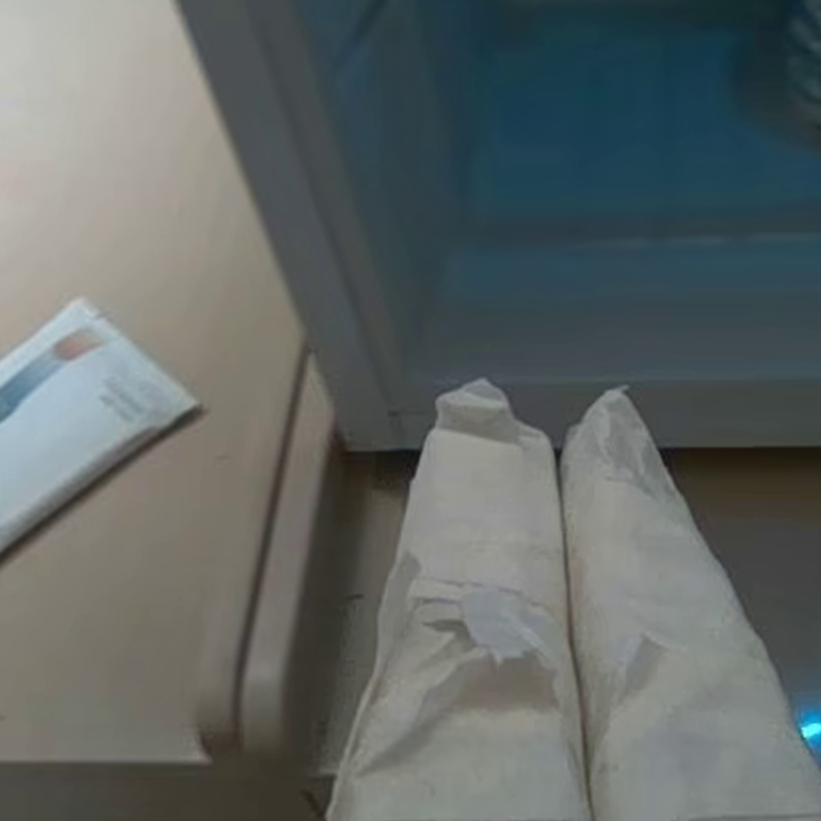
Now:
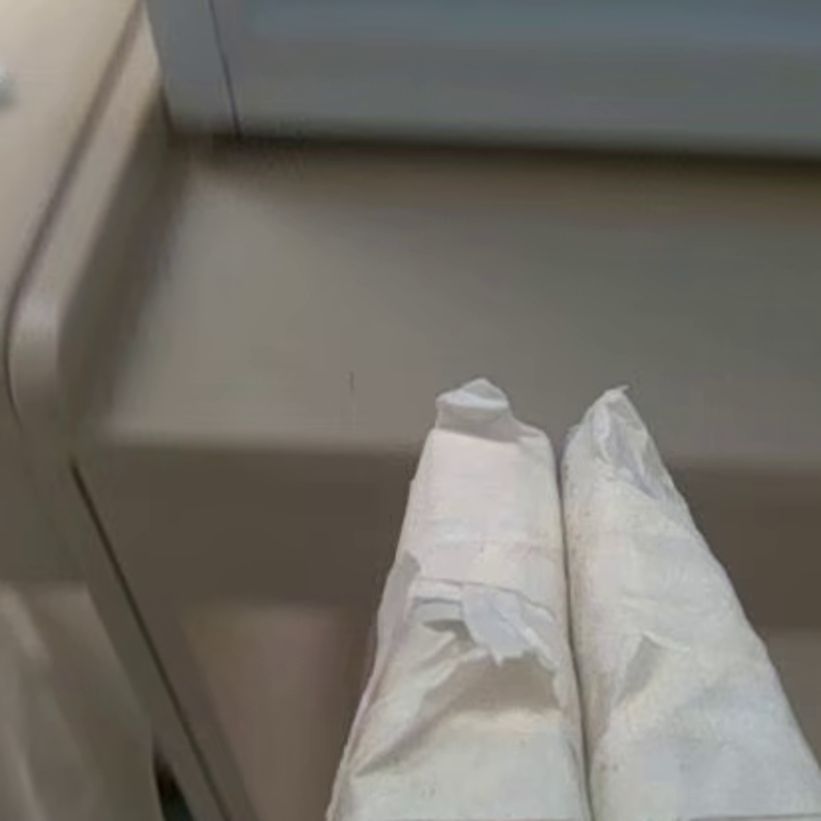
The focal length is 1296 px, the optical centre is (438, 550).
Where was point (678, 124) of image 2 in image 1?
[804, 435]
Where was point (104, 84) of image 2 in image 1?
[285, 426]
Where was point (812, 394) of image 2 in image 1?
out of view
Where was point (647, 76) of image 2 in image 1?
[771, 405]
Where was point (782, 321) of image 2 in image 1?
out of view
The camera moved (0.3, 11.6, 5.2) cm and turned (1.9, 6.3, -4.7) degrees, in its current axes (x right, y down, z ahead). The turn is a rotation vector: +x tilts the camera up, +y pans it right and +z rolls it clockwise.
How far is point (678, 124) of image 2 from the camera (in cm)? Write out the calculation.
Match in image 1: (804, 435)
Lens distortion: small
Without the rotation = (804, 435) rotated by (-1.9, -6.3, 4.7) degrees = (660, 504)
Parallax in y = 504 - 124 = 380 px
Pixels from centre = 504 - 550 = -46 px
Depth = (focal length × move down - pixels from centre × move ahead) / parallax = (1296 × 11.6 - (-46) × 5.2) / 380 = (15033.6 - (-239.2)) / 380 = 15272.8 / 380 = 40.2 cm
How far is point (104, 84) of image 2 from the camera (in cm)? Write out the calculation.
Match in image 1: (285, 426)
Lens distortion: small
Without the rotation = (285, 426) rotated by (-1.9, -6.3, 4.7) degrees = (148, 449)
Parallax in y = 449 - 84 = 365 px
Pixels from centre = 449 - 550 = -101 px
Depth = (focal length × move down - pixels from centre × move ahead) / parallax = (1296 × 11.6 - (-101) × 5.2) / 365 = (15033.6 - (-525.2)) / 365 = 15558.8 / 365 = 42.6 cm
